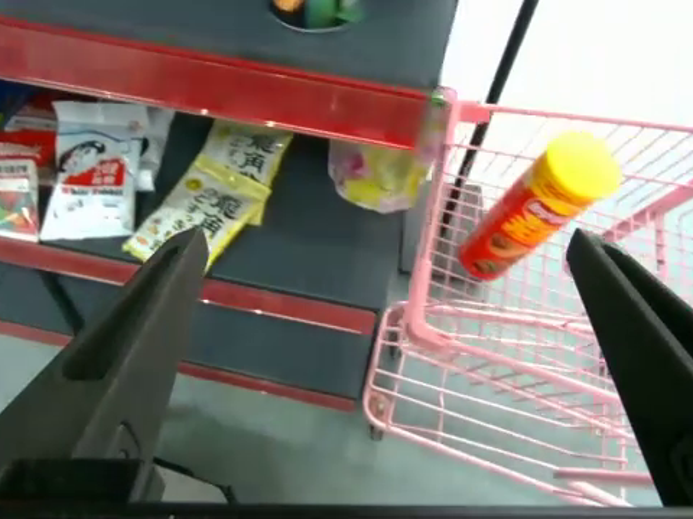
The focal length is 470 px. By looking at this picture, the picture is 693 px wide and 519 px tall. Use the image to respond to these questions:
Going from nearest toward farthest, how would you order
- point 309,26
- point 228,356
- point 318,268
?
point 309,26, point 318,268, point 228,356

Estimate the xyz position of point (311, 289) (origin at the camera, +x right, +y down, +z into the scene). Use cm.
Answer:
(-5.0, 4.2, 66.8)

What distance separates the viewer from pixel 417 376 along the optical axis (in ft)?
3.574

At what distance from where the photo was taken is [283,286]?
26.35 inches

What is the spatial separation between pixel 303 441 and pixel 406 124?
0.908 m

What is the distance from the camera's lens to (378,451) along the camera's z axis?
3.449ft

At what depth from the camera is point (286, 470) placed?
1.027 metres

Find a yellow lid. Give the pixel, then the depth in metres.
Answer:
(583, 166), 0.409 metres

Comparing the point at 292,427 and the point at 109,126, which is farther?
the point at 292,427

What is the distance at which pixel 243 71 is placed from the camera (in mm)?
292

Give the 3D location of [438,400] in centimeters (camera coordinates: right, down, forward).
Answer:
(20.6, 31.9, 107.6)

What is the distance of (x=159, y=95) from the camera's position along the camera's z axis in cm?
31.1

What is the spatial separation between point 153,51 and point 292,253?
419 millimetres

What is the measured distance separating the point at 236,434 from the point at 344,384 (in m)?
0.274

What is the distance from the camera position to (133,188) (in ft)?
2.283

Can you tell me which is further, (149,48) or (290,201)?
(290,201)

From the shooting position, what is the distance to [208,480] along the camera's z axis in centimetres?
100.8

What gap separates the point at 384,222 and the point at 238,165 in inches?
9.41
